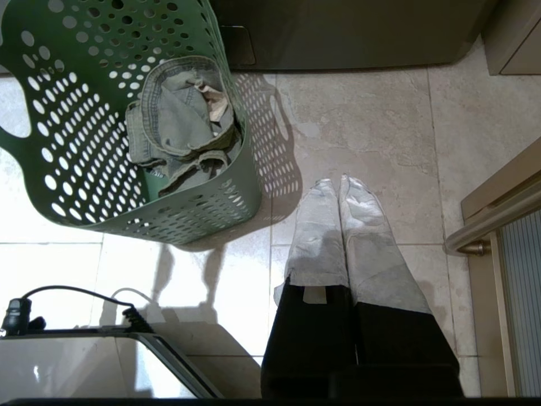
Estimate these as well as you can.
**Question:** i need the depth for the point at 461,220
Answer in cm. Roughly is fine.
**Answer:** 67 cm

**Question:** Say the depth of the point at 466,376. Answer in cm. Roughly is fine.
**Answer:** 60 cm

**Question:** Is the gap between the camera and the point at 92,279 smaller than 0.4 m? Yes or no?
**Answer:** No

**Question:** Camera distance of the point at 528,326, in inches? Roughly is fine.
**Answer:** 19 in

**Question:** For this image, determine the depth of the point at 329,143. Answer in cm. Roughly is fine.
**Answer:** 75 cm

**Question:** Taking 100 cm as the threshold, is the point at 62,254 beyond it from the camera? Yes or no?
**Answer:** No

